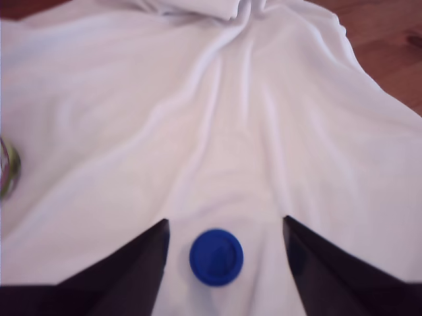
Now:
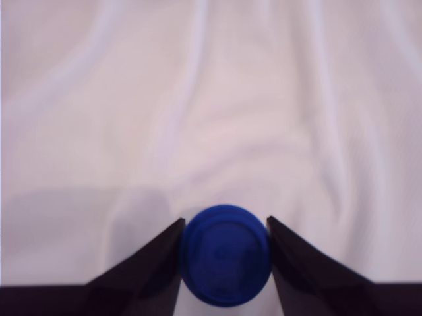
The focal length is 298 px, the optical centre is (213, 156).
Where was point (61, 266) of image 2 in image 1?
[98, 255]
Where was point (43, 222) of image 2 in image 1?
[90, 223]
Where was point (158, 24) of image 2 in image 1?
[178, 105]
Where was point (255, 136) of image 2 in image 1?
[237, 176]
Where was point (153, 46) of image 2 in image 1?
[174, 117]
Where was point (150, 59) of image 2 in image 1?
[172, 125]
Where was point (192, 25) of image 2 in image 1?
[200, 107]
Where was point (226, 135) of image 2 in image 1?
[218, 174]
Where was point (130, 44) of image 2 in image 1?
[160, 115]
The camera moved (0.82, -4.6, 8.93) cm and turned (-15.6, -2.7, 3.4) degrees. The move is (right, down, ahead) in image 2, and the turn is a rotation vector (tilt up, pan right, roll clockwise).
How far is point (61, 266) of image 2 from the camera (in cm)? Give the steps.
Same point in image 1: (98, 255)
Lens distortion: small
Without the rotation = (98, 255) rotated by (15.6, 2.7, -3.4) degrees = (123, 175)
Shift in y = 175 − 266 = -91 px
Pixels from centre = 175 − 156 = 19 px
Depth = (focal length × move down − pixels from centre × move ahead) ÷ shift = (298 × (-4.6) − 19 × 8.93) ÷ (-91) = (-1370.8 − 169.67) ÷ (-91) = -1540.47 ÷ (-91) = 16.9 cm
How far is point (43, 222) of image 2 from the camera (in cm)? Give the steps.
Same point in image 1: (90, 223)
Lens distortion: small
Without the rotation = (90, 223) rotated by (15.6, 2.7, -3.4) degrees = (111, 147)
Shift in y = 147 − 222 = -75 px
Pixels from centre = 147 − 156 = -9 px
Depth = (focal length × move down − pixels from centre × move ahead) ÷ shift = (298 × (-4.6) − (-9) × 8.93) ÷ (-75) = (-1370.8 − (-80.37)) ÷ (-75) = -1290.43 ÷ (-75) = 17.2 cm
